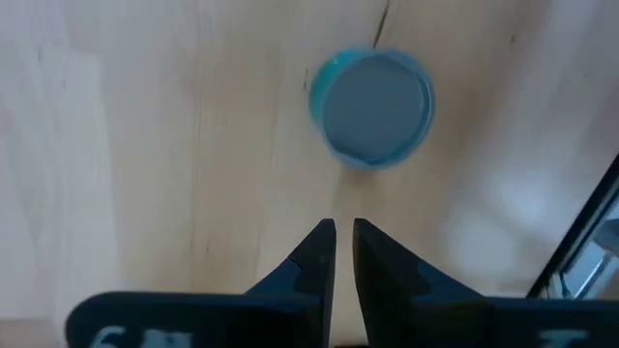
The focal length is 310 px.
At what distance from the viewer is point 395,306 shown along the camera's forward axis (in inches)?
2.55

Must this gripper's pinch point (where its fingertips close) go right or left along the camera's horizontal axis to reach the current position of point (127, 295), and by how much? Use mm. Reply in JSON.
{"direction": "left", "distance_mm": 31}

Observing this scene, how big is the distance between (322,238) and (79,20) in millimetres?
162

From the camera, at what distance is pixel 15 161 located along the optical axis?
174 millimetres

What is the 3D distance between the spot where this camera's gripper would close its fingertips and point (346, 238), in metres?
0.135

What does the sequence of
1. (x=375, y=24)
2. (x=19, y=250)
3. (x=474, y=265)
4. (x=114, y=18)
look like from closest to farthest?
(x=114, y=18)
(x=375, y=24)
(x=19, y=250)
(x=474, y=265)

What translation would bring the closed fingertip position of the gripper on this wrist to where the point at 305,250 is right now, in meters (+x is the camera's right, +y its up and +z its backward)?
(-0.012, 0.001, 0.031)

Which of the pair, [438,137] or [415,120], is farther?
[438,137]

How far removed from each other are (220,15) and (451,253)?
9.81 inches

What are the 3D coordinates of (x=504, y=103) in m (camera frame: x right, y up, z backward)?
(0.132, 0.051, -0.213)

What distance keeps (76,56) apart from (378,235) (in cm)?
17.2

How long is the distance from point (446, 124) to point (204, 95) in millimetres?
157

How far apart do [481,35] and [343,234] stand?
0.525 feet

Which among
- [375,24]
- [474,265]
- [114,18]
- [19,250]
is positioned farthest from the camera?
[474,265]

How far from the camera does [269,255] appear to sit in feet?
0.768

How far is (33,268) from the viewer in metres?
0.204

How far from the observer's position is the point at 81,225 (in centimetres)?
19.7

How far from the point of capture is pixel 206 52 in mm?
167

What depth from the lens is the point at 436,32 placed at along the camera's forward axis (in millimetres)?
184

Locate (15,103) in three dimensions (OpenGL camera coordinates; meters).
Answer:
(-0.154, 0.038, -0.161)

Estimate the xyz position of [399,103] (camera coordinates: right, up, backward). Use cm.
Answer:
(4.8, 4.0, -17.0)

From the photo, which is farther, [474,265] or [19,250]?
[474,265]

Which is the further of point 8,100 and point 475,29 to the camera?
point 475,29

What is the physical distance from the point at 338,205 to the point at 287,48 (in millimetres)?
110

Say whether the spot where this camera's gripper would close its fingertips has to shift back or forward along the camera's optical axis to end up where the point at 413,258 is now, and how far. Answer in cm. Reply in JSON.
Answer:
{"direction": "back", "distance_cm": 3.5}

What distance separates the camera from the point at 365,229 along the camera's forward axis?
96mm

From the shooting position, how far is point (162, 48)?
0.533 ft
